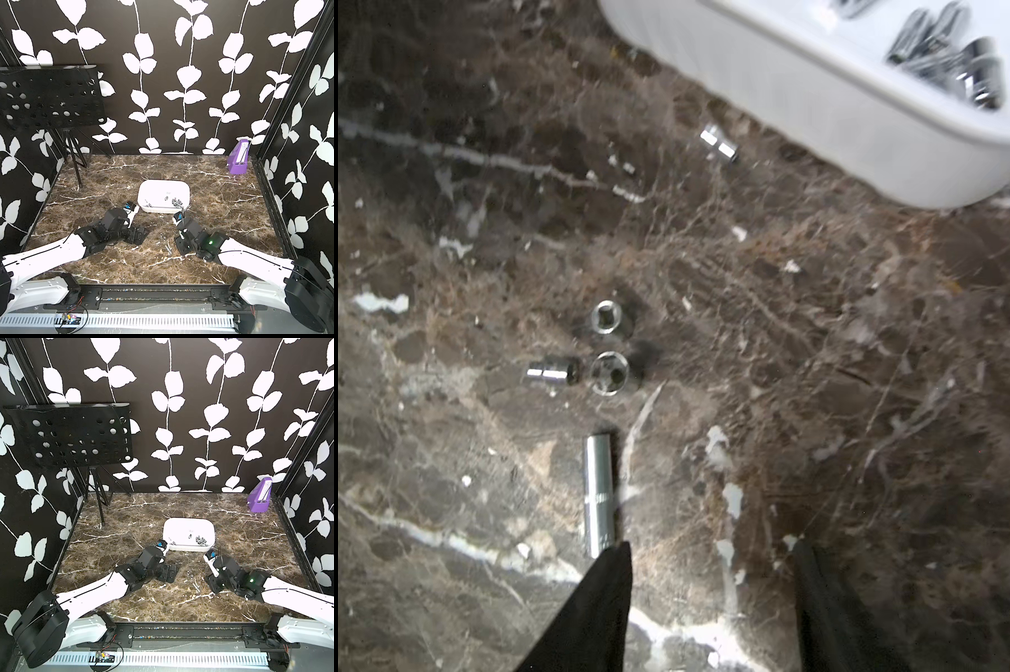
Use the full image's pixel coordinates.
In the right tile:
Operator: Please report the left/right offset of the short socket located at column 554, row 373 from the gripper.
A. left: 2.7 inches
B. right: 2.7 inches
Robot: A. left: 2.7 inches
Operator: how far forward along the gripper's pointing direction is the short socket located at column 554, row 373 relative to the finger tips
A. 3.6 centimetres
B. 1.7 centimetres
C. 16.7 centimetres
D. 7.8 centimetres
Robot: D. 7.8 centimetres
